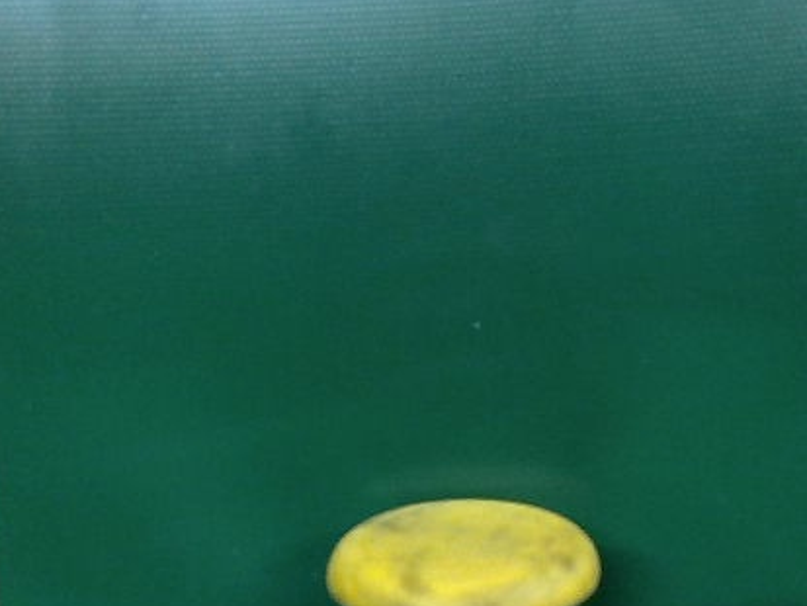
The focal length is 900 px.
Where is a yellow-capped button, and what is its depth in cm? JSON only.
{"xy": [467, 563], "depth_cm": 12.8}
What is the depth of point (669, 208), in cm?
13.7
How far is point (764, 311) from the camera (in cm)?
13.8
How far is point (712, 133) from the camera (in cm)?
13.6
